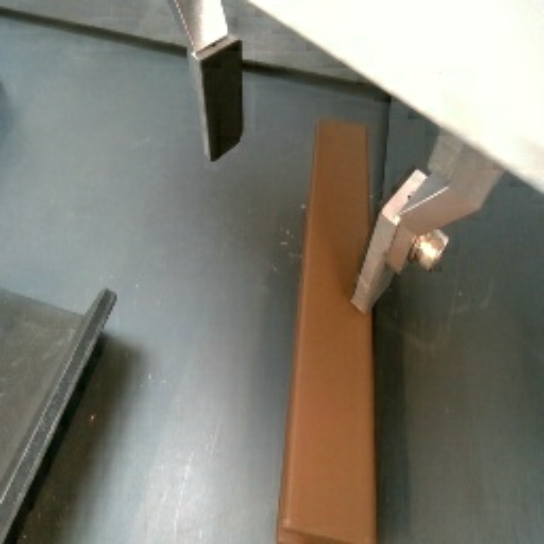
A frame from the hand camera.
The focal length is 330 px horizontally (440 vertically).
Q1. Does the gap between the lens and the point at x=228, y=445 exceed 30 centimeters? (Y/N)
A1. N.

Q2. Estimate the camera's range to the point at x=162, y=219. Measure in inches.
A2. 8.4 inches.

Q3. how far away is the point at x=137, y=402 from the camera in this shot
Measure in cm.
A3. 16.1 centimeters.

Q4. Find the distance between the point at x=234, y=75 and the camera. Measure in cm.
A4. 15.6 centimeters.

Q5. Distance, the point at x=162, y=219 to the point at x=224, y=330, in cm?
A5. 7.4 centimeters.

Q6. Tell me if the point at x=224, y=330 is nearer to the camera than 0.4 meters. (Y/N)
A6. Y.

